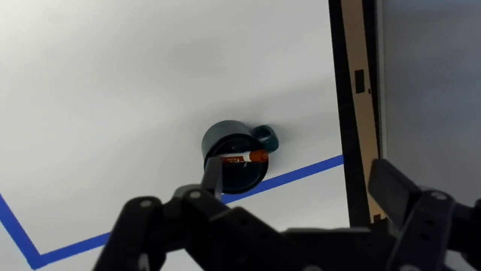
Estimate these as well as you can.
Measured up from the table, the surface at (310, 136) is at 0.0 cm.
